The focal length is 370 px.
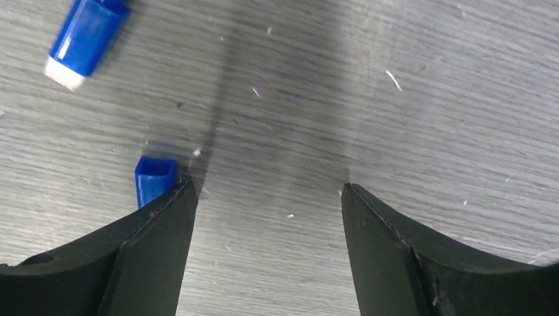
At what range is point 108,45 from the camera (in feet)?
0.384

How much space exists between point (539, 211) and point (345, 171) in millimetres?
96

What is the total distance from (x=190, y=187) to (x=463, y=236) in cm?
12.7

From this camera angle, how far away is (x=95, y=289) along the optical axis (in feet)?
0.224

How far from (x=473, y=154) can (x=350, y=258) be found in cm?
6.6

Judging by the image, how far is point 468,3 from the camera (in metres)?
0.118

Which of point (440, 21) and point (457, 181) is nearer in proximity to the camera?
point (440, 21)

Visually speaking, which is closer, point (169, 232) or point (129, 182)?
point (169, 232)

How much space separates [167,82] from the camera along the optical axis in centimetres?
12.5

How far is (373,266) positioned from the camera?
106 millimetres

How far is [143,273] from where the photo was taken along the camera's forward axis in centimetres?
9.3

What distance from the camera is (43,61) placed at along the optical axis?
0.118 meters

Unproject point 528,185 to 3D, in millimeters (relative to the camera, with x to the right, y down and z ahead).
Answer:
(107, 12, 161)

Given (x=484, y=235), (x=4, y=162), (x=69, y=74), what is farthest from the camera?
(x=484, y=235)

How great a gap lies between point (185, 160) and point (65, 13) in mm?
62

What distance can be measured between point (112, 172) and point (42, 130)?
2.8 centimetres

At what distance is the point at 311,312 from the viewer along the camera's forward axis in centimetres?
19.9

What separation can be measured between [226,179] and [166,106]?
38 mm

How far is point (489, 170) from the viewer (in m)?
0.155

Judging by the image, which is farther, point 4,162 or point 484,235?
point 484,235

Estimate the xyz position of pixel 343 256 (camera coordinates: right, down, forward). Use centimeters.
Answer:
(3.0, 4.6, 17.7)

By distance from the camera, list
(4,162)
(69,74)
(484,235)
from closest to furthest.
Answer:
(69,74) → (4,162) → (484,235)

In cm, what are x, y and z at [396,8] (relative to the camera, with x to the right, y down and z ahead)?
(3.7, -4.8, 11.7)
